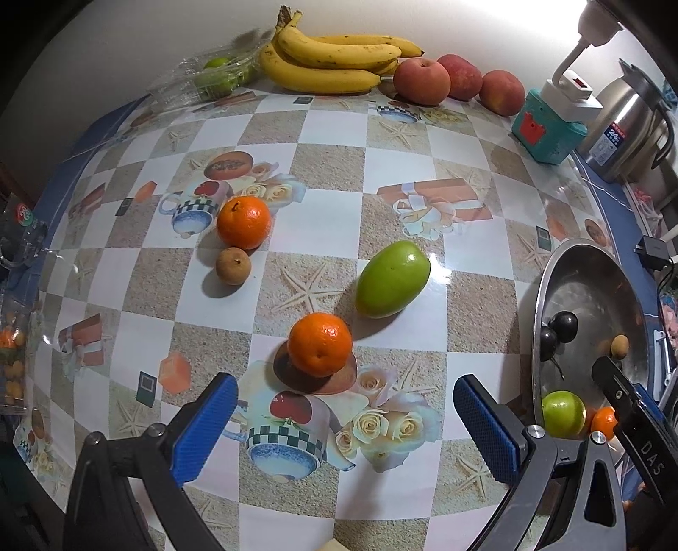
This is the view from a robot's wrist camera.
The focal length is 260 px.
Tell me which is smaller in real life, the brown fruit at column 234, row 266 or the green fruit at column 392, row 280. the brown fruit
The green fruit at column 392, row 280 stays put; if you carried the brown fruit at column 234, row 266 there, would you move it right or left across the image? right
